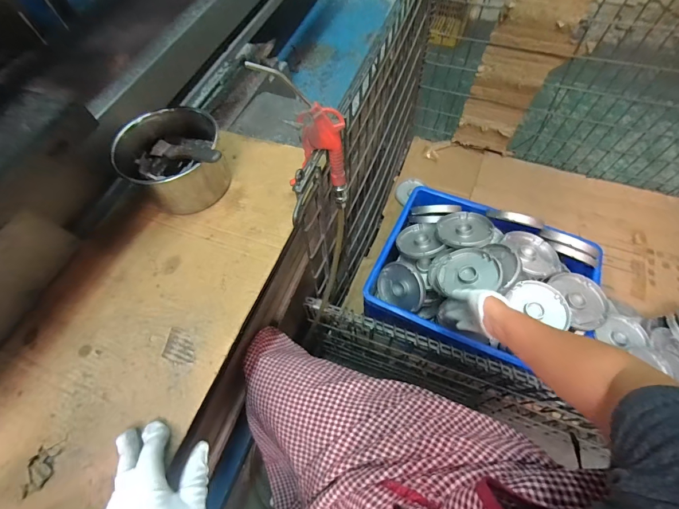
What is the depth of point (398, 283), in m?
0.831
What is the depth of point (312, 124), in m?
0.411
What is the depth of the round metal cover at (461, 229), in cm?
84.6
